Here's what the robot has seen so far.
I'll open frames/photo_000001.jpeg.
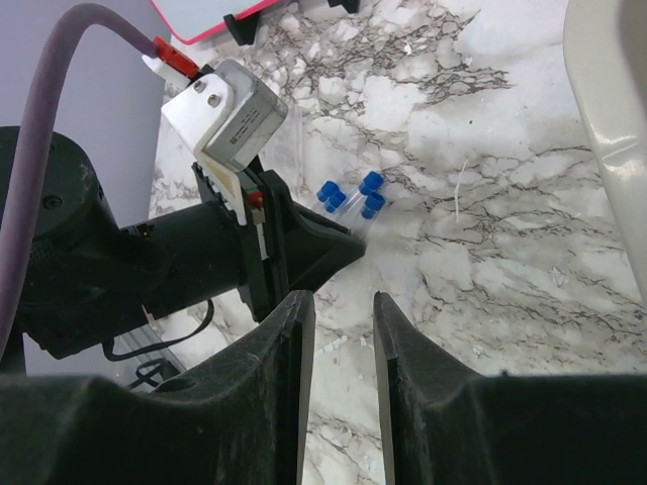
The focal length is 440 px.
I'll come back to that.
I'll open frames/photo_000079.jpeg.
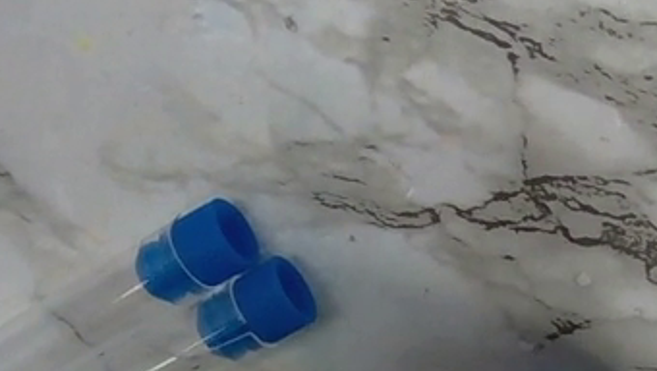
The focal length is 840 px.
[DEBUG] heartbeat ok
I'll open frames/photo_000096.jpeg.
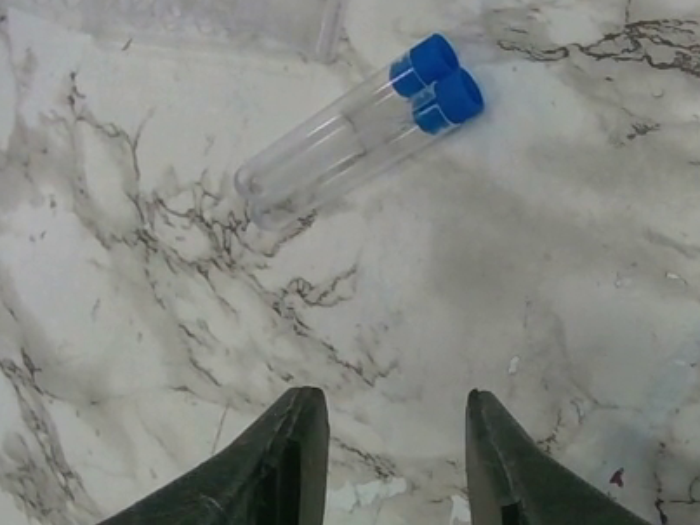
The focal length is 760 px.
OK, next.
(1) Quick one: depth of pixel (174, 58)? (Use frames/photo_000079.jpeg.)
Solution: 5.8 inches
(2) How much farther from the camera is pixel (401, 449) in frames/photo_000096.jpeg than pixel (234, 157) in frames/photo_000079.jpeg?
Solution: 2.7 inches
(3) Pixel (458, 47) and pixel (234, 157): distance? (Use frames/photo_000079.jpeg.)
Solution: 1.6 inches
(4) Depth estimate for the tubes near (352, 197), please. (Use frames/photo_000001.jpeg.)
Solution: 14.0 inches
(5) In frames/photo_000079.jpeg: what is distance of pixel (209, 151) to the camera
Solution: 5.8 inches
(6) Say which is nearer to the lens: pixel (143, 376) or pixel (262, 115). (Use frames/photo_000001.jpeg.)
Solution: pixel (262, 115)
